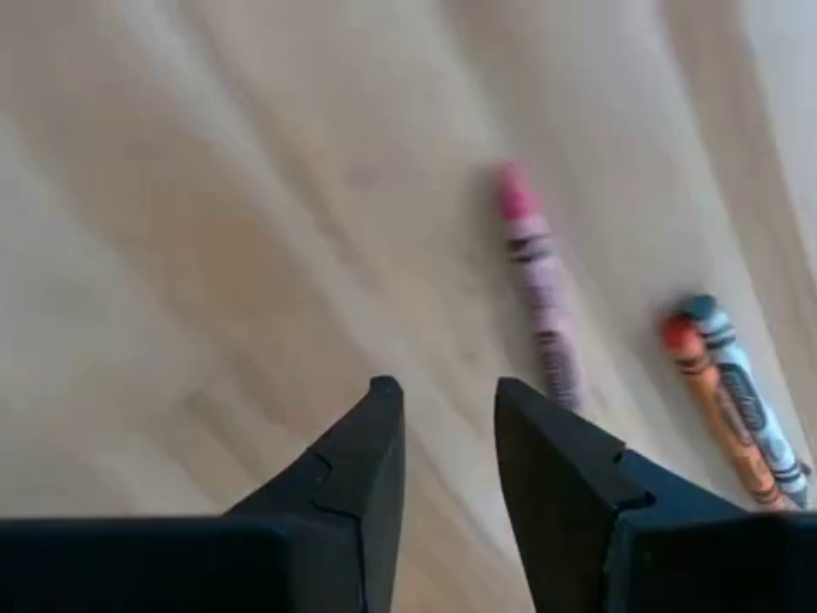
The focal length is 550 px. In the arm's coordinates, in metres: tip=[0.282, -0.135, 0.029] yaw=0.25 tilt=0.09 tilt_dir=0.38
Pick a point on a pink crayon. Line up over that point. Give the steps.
Pink crayon: at (535, 292)
Spot straight below the gripper: (432, 326)
Gap right in the picture: about 0.027 m
Gap up in the picture: about 0.010 m
Picture right, in the arm's axes = (cos(yaw), sin(yaw)) = (cos(0.25), sin(0.25)) = (0.969, 0.247)
Picture up, in the arm's axes = (-sin(yaw), cos(yaw)) = (-0.247, 0.969)
Move = gap right * picture right + gap up * picture up = 0.027 * (0.969, 0.247) + 0.010 * (-0.247, 0.969) = (0.024, 0.016) m
New position = tip + move = (0.282, -0.135) + (0.024, 0.016) = (0.306, -0.119) m
Distance to move = sqrt(0.024^2 + 0.016^2) = 0.029 m
Already lined up (within 0.02 m)? 0.029 >= 0.02, so no
